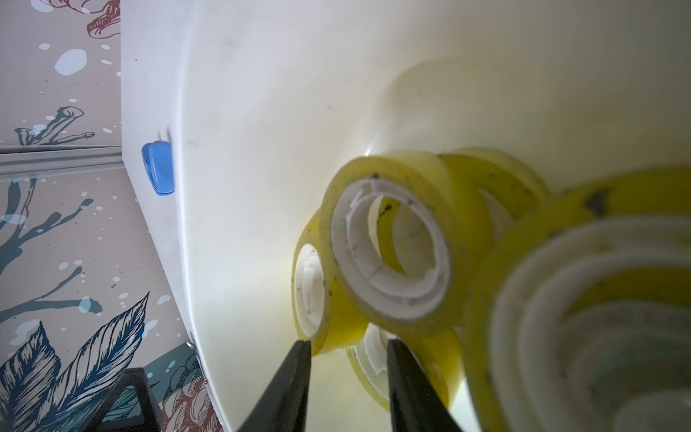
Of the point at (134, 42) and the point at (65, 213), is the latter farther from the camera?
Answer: yes
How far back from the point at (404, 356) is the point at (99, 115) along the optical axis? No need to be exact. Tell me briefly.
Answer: Just about 41 cm.
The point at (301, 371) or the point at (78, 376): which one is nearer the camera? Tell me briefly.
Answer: It looks like the point at (301, 371) is nearer.
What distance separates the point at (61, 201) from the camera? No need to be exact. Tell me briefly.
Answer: That's 53 cm.
